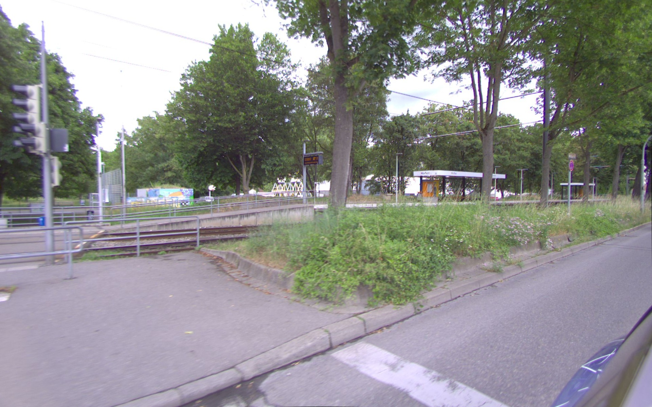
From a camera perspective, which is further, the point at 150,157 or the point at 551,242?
the point at 150,157

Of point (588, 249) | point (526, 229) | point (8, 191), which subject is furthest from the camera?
point (8, 191)

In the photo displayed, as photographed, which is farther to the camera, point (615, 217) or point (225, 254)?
point (615, 217)

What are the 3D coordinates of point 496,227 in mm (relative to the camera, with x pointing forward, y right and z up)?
(7643, 3959, -616)

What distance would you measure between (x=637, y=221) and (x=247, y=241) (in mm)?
21390

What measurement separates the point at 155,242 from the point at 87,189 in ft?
182

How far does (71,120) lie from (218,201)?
1484 centimetres

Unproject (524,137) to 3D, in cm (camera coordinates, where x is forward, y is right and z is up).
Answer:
(5496, 3313, 968)

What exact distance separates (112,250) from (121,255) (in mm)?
1476

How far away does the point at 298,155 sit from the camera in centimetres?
2815

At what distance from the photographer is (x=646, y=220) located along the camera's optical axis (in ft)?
62.9

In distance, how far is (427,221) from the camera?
6784 millimetres

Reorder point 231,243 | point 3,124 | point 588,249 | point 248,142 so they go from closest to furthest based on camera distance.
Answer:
point 231,243 → point 588,249 → point 3,124 → point 248,142

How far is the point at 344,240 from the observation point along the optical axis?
5.20m

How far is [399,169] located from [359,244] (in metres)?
30.0

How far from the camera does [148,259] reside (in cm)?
792

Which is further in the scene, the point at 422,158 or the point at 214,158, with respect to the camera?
the point at 422,158

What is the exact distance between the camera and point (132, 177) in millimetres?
62939

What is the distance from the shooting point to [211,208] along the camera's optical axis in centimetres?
1705

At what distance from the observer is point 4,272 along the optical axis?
6.62m

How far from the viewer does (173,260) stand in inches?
307

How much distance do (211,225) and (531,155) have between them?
50466 millimetres

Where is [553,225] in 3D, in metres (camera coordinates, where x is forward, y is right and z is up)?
(9.84, 6.77, -0.73)
